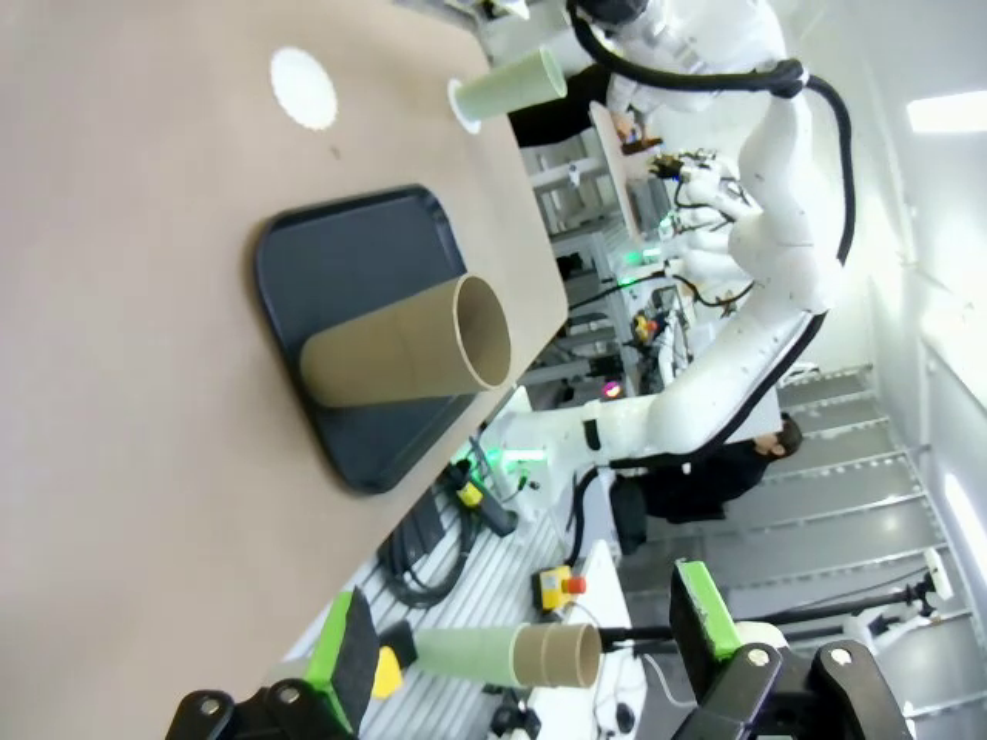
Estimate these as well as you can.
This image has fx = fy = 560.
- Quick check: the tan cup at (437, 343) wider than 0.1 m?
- No
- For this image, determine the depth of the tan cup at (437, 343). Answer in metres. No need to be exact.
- 0.36 m or so.
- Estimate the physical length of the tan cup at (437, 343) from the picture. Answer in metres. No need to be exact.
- I make the tan cup at (437, 343) about 0.16 m.
